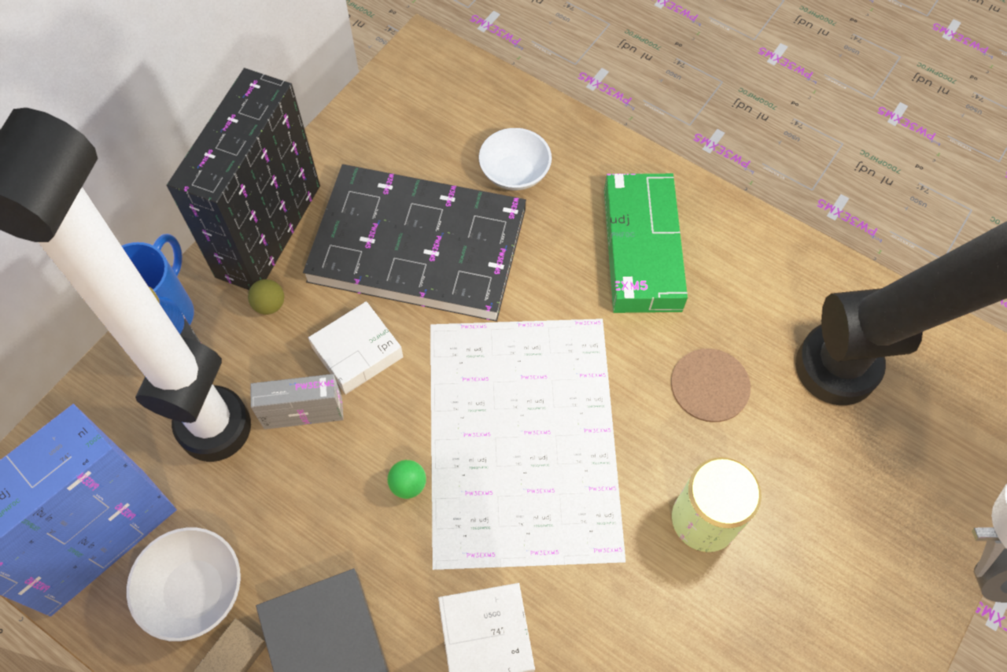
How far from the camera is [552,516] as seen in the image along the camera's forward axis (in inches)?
42.59

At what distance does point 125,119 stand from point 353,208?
1.020 feet

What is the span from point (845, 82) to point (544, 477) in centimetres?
183.0

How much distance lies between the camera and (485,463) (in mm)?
1108

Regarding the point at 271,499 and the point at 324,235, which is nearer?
the point at 271,499

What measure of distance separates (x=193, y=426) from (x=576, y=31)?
1853 mm

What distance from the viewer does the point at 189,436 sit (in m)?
1.082

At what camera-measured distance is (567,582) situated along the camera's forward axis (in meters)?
1.050

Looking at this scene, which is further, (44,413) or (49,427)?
(44,413)

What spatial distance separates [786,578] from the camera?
1054mm

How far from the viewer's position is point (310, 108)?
1586 mm

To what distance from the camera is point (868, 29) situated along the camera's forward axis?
8.497ft

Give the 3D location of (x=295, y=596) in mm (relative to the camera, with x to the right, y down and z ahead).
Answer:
(-215, 269, 1006)

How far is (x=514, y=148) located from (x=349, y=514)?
1.726 feet

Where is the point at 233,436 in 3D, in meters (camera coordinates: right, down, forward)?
(-0.301, 0.112, 1.083)

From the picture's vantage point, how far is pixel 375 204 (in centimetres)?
123.0

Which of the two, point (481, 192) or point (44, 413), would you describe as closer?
point (44, 413)
